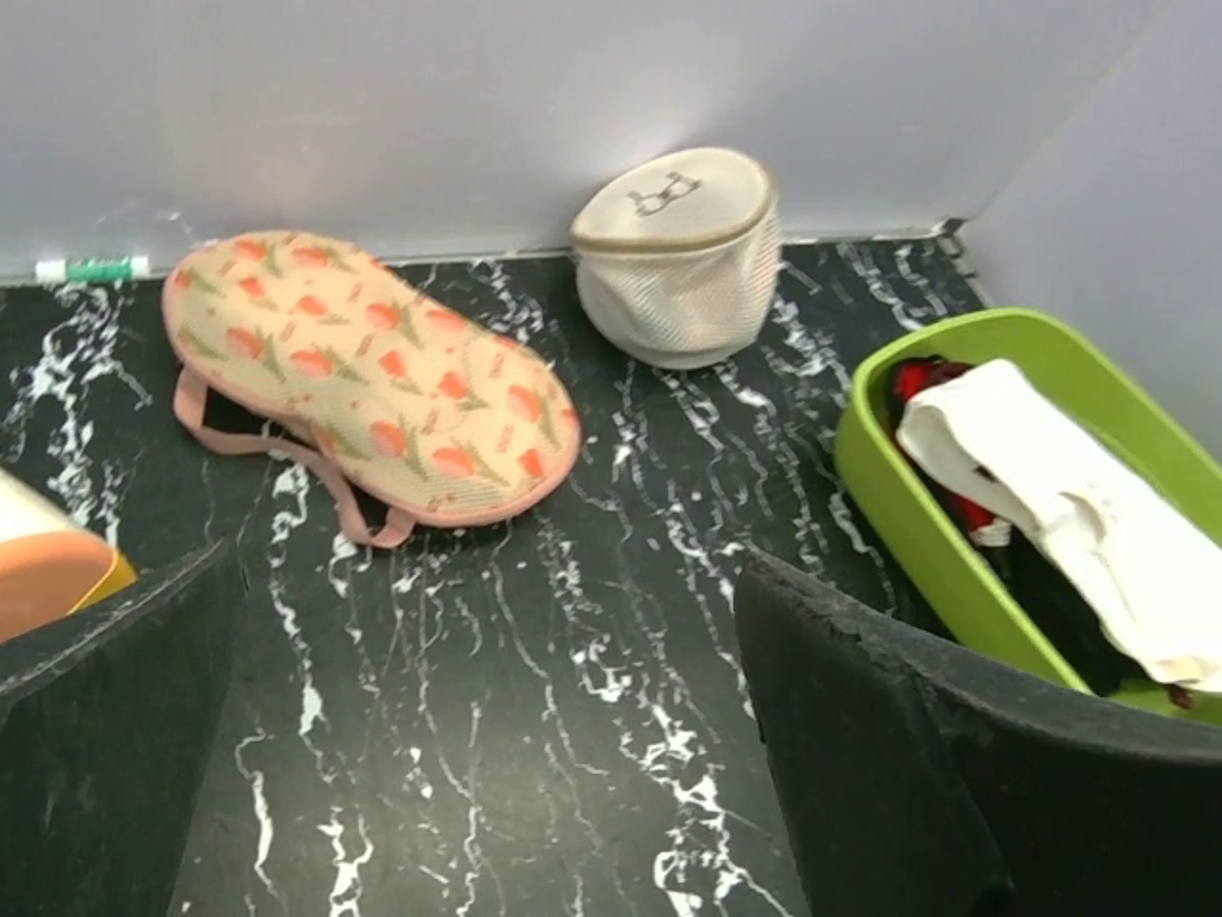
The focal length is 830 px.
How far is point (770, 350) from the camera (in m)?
0.730
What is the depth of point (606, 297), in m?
0.657
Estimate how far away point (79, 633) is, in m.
0.099
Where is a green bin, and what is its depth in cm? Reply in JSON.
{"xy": [1020, 335], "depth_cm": 70.5}
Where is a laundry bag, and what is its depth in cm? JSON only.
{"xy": [676, 237], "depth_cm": 61.7}
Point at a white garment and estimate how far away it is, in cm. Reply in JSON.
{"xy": [1188, 610], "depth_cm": 53.6}
